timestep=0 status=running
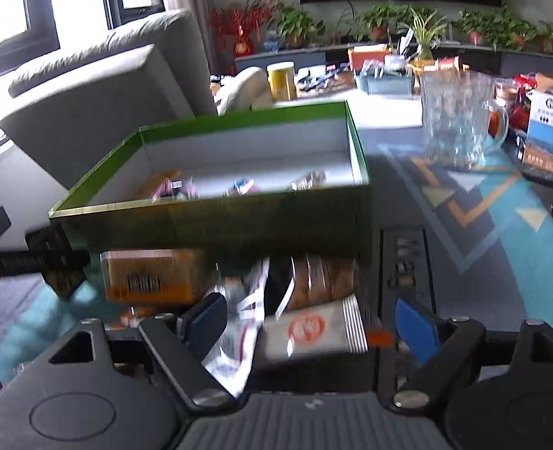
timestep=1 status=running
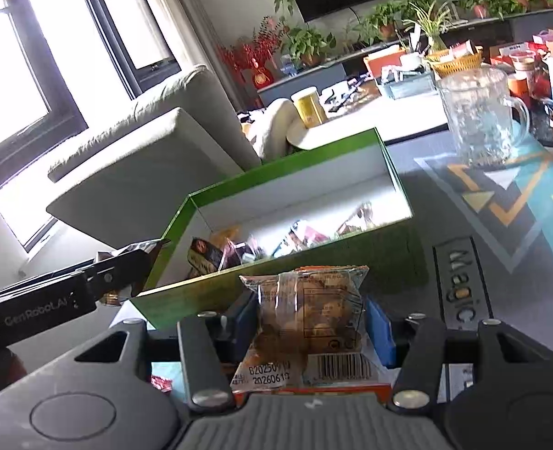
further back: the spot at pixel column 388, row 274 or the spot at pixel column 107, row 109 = the spot at pixel column 107, row 109
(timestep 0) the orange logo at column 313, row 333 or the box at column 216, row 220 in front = the orange logo
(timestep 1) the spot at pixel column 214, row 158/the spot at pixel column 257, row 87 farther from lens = the spot at pixel column 257, row 87
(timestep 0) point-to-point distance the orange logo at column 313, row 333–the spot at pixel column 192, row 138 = 331mm
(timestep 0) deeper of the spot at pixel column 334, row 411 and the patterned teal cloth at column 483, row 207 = the patterned teal cloth at column 483, row 207
